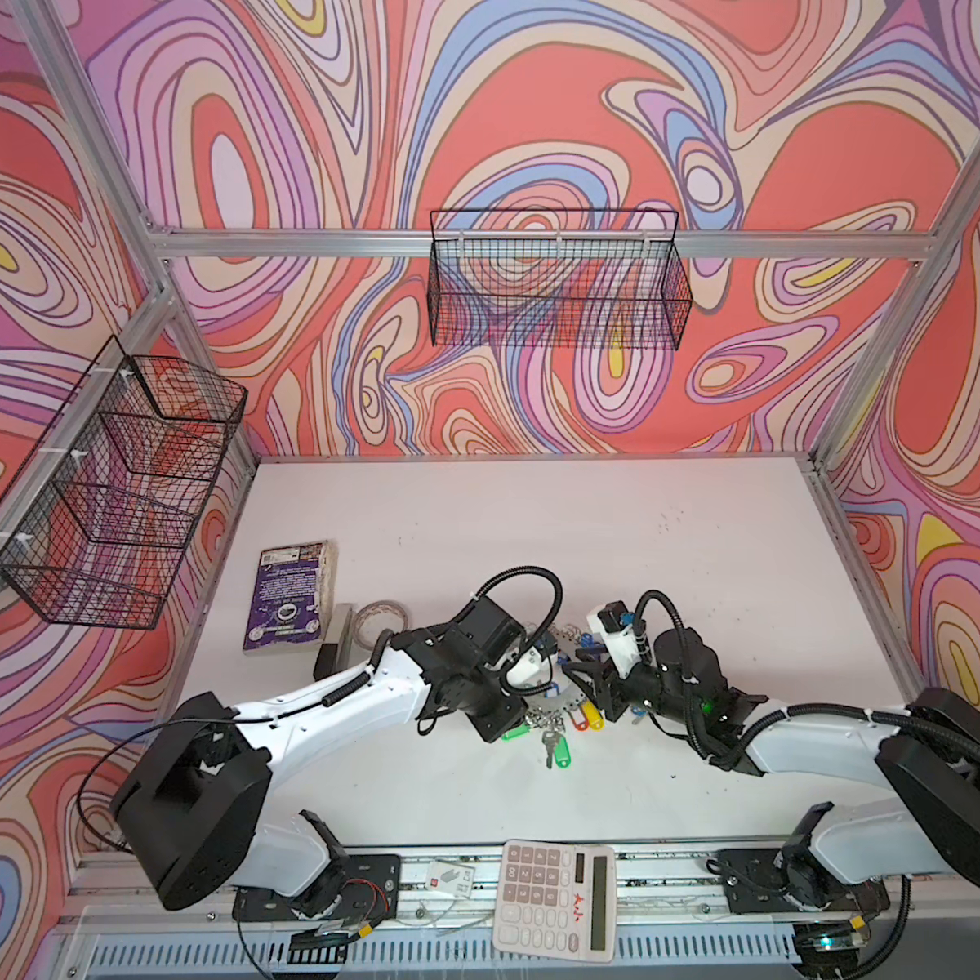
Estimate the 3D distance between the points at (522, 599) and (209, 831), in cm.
39.9
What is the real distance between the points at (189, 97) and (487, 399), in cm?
63.3
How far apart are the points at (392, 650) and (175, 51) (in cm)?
78.9
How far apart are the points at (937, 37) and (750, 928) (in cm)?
113.6
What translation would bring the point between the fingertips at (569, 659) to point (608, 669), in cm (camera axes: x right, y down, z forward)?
4.2, -0.8, -8.8
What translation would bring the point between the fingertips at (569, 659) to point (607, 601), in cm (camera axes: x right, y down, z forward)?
4.2, -9.4, -7.7
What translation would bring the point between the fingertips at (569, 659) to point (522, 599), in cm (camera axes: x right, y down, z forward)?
-6.9, -10.5, -13.2
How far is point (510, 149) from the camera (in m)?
0.856
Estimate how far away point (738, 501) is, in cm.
118.9
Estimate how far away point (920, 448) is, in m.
0.997
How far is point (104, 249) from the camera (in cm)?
83.7
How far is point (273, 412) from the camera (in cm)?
118.2
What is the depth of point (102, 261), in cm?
83.8
